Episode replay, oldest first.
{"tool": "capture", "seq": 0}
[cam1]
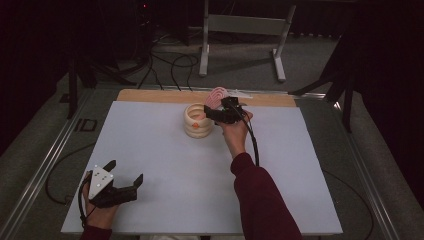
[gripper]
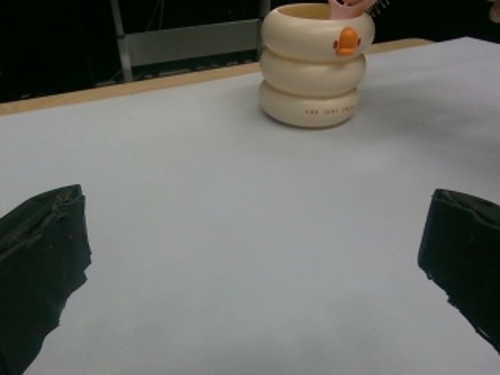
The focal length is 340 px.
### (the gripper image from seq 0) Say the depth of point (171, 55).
173.8 cm

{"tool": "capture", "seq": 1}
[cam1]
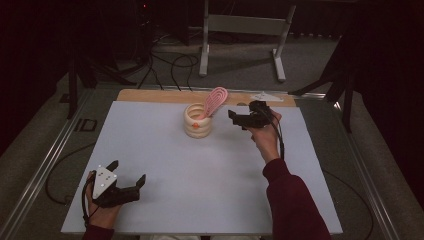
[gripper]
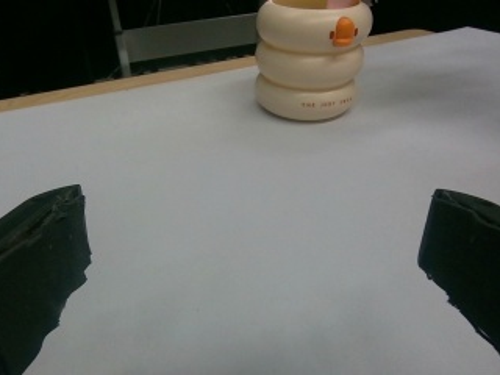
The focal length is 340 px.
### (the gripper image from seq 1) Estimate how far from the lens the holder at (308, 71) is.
30.3 cm

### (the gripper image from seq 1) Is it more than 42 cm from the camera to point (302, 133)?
nope

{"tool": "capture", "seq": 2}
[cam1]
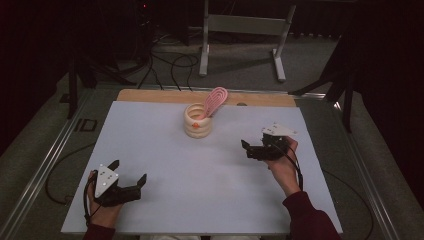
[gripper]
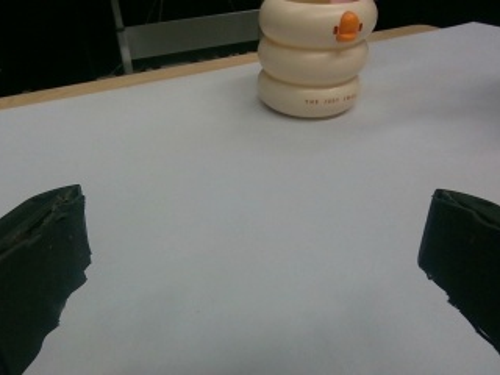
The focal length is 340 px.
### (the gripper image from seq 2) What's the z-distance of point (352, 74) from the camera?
31.1 cm

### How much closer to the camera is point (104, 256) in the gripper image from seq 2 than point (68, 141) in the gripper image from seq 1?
10.9 cm

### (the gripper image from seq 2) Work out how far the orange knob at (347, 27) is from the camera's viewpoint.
27.6 cm

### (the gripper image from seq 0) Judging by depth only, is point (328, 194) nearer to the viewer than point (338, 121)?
yep

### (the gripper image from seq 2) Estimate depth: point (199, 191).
24.4 cm

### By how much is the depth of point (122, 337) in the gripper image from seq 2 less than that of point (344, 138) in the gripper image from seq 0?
17.3 cm

